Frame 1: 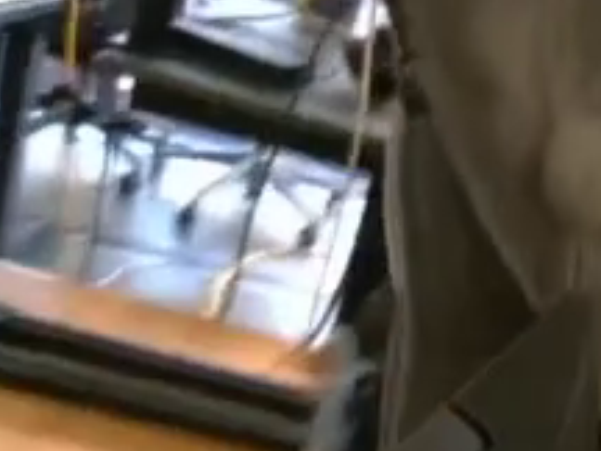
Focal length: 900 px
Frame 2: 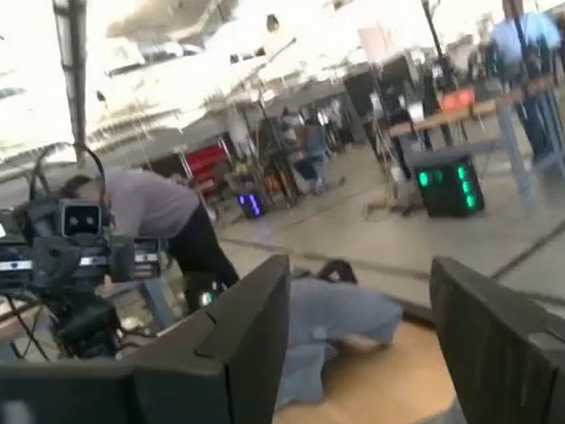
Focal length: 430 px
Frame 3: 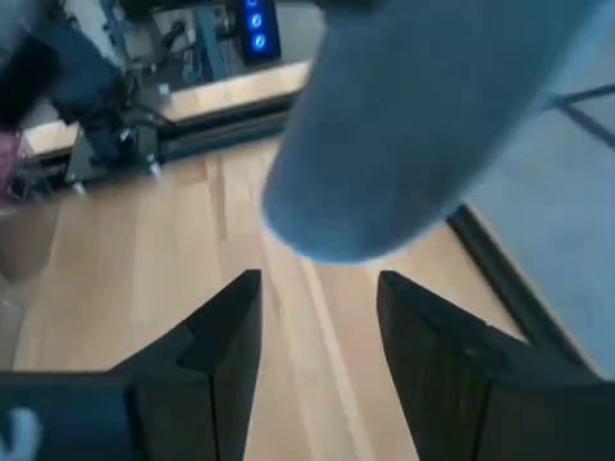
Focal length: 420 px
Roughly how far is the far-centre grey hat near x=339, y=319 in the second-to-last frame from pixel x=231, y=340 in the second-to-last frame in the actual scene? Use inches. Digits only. 17.7
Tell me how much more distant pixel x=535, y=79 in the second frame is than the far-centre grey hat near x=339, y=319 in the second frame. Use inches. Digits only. 115.0
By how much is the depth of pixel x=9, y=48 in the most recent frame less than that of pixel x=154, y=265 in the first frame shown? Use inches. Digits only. 113.0
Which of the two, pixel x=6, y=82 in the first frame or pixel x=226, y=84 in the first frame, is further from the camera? pixel x=6, y=82 in the first frame
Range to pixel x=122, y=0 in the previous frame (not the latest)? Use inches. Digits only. 197.8
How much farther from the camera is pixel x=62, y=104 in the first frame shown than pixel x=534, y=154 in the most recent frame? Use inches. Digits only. 62.0
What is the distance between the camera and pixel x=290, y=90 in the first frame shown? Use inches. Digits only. 46.8
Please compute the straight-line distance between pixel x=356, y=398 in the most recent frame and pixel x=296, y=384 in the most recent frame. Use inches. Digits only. 2.0
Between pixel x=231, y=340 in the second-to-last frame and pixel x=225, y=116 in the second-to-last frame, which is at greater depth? pixel x=225, y=116 in the second-to-last frame
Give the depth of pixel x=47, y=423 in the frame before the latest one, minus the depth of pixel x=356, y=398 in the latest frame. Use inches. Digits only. -11.6
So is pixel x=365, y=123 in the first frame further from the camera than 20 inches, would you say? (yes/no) Yes.
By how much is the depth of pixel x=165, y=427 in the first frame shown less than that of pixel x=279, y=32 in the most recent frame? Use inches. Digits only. 74.3
